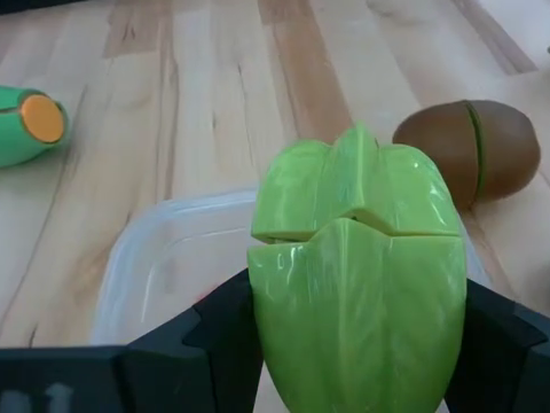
How far does the camera sit from pixel column 434, row 288? Roughly is fine. Answer in a sentence.
The distance from the camera to pixel column 434, row 288 is 71mm.
From where the camera is, is the green fruit near column 358, row 275 the more distant one compared to pixel column 83, row 108?
no
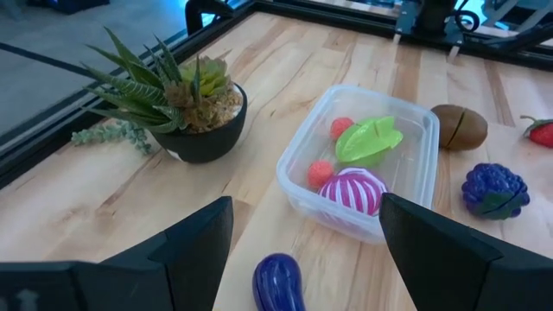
How far does the camera sit from the purple eggplant near column 278, row 282? Roughly is fine. Answer in a sentence.
The distance from the camera to the purple eggplant near column 278, row 282 is 189mm.
From where the camera is, is pixel column 241, row 180 the more distant one compared to the striped purple-white fruit near column 353, row 190?
yes
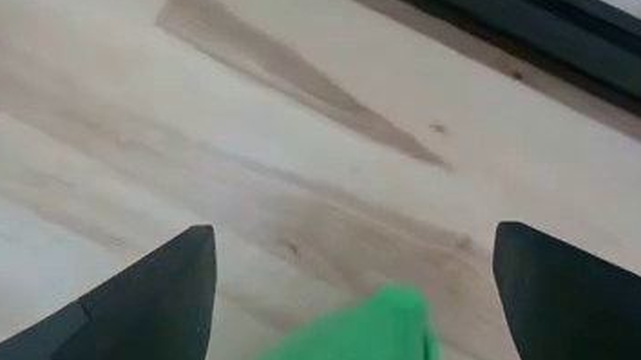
How far does the camera sit from pixel column 578, row 31? Roughly is fine. Answer in a sentence.
The distance from the camera to pixel column 578, row 31 is 185mm.
From where the camera is, is pixel column 493, row 310 the more distant one compared to pixel column 192, row 297?
yes
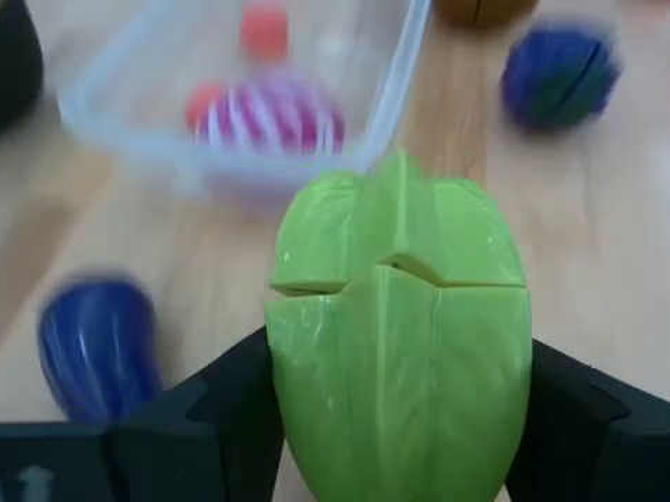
How far does the camera sit from the ridged green starfruit near column 394, row 328? Roughly is fine. Answer in a sentence.
The distance from the camera to the ridged green starfruit near column 394, row 328 is 72mm.
From where the camera is, is pixel column 649, row 113 the more distant one compared to the tupperware near column 233, row 103?
yes
